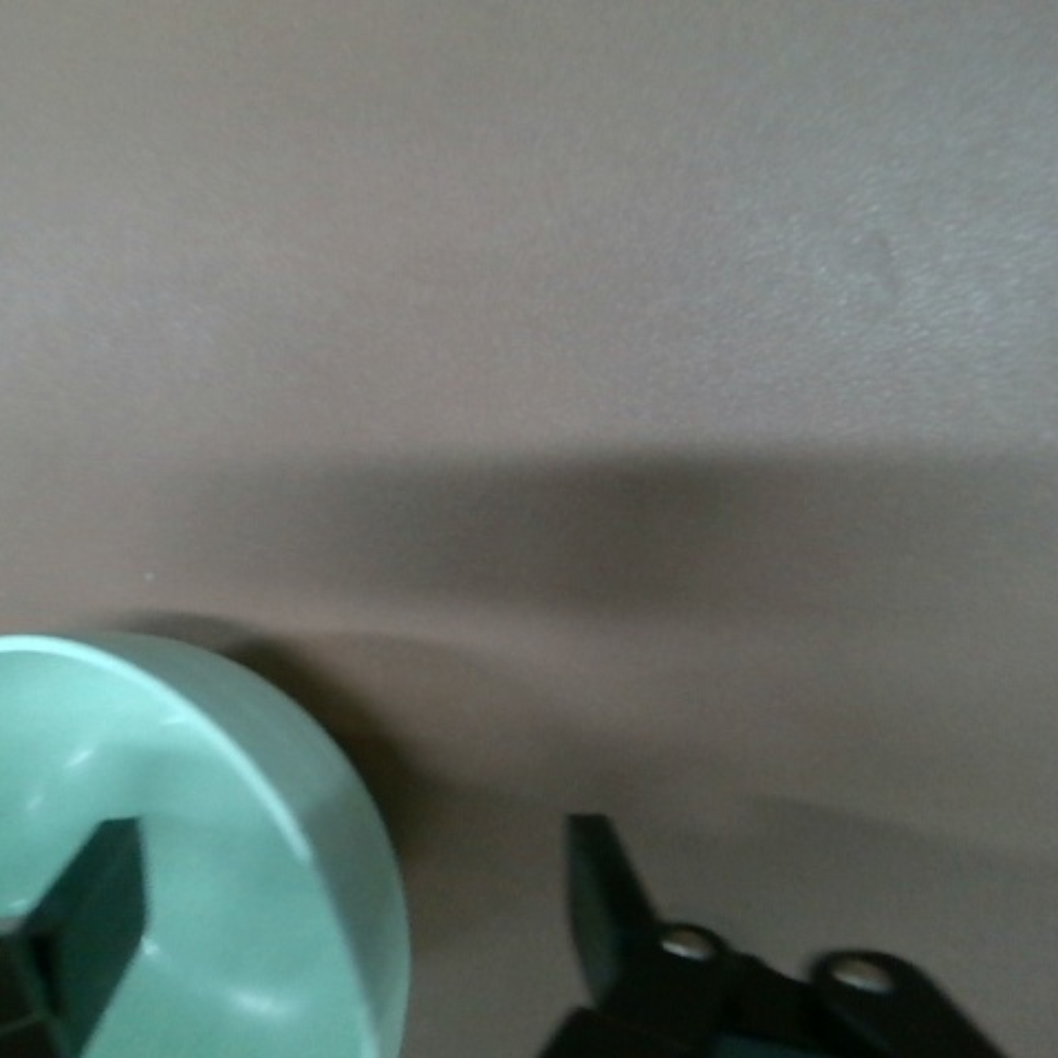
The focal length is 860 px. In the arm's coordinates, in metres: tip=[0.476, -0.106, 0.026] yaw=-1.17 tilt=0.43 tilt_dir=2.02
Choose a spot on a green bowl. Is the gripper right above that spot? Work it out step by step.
Green bowl: pixel (9, 761)
Going straight down, the gripper lands at: (360, 837)
Offset right in the picture: about -0.104 m
Offset up in the picture: about -0.004 m
Picture right, in the arm's axes = (cos(yaw), sin(yaw)) = (cos(-1.17), sin(-1.17)) = (0.390, -0.921)
Picture up, in the arm's axes = (-sin(yaw), cos(yaw)) = (0.921, 0.390)
Move = offset right * picture right + offset up * picture up = -0.104 * (0.390, -0.921) + (-0.004) * (0.921, 0.390) = (-0.044, 0.094) m
Target = tip + move = (0.476, -0.106) + (-0.044, 0.094) = (0.432, -0.012) m
Length of the move = sqrt((-0.044)^2 + 0.094^2) = 0.104 m
Lined up (within 0.02 m)? 0.104 >= 0.02, so no
